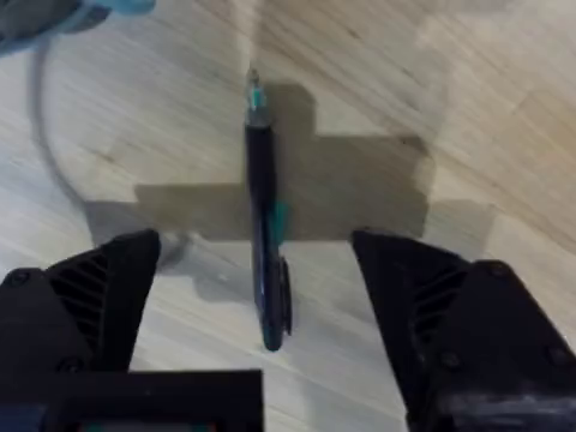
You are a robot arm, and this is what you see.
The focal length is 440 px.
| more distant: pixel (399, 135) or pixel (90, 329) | Pixel (399, 135) |
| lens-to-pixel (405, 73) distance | 6.6in |
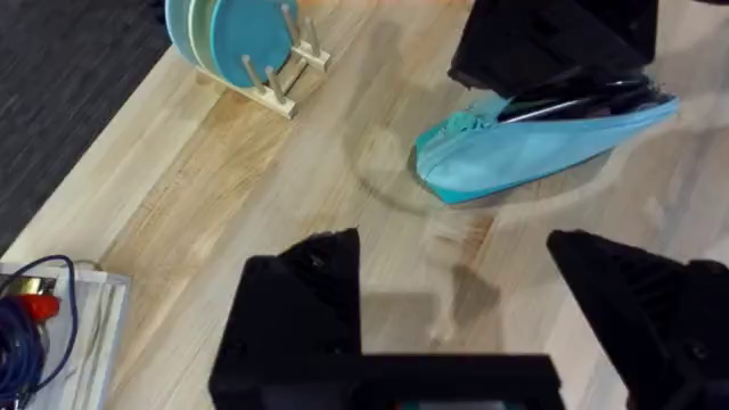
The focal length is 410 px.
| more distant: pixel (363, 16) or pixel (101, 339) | Pixel (363, 16) |
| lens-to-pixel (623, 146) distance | 16.9in |
